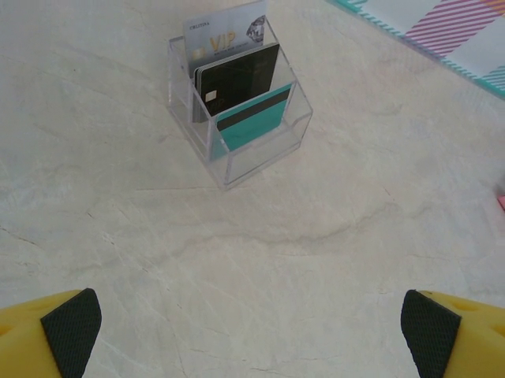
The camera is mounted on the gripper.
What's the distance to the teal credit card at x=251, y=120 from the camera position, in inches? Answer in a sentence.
The depth is 10.8 inches.
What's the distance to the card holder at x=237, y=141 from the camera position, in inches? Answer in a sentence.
The depth is 11.3 inches.
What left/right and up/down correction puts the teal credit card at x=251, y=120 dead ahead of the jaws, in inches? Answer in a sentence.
Adjust 0.1 inches to the right and 0.3 inches up.
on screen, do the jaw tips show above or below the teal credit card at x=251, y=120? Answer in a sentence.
In the 2D image, the jaw tips are below the teal credit card at x=251, y=120.
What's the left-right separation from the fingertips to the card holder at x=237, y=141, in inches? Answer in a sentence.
That's 0.4 inches to the left.
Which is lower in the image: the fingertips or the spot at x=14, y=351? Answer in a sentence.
The spot at x=14, y=351 is lower in the image.
